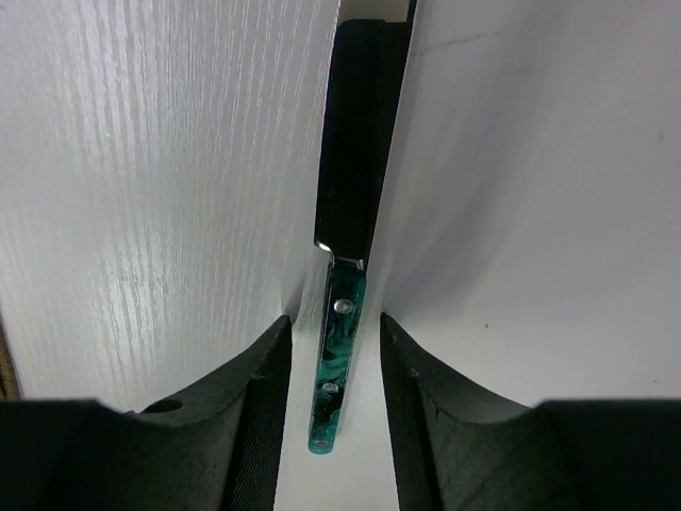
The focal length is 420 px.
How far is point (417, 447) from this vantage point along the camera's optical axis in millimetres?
81

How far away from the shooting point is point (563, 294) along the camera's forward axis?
145mm

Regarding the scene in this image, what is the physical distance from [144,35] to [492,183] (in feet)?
0.307

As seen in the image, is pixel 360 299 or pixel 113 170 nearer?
pixel 113 170

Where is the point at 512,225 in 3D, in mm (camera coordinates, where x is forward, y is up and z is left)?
(125, 9, -52)

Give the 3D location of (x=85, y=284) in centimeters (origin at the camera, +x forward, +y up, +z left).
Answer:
(14.2, -1.0, 8.7)

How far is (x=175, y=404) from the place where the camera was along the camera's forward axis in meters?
0.074

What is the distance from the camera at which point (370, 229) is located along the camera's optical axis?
0.394 ft

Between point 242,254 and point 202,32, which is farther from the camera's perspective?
point 242,254

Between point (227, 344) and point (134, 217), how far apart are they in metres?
0.064

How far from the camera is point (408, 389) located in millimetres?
91

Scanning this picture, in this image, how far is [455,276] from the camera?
0.139 meters

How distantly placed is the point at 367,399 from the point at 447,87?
139 millimetres

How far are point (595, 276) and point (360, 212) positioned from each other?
0.284ft

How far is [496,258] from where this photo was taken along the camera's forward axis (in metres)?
0.134

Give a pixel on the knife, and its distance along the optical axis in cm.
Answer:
[342, 213], 11.6 cm

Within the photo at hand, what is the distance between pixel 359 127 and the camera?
101mm

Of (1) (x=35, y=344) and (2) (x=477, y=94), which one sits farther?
(1) (x=35, y=344)
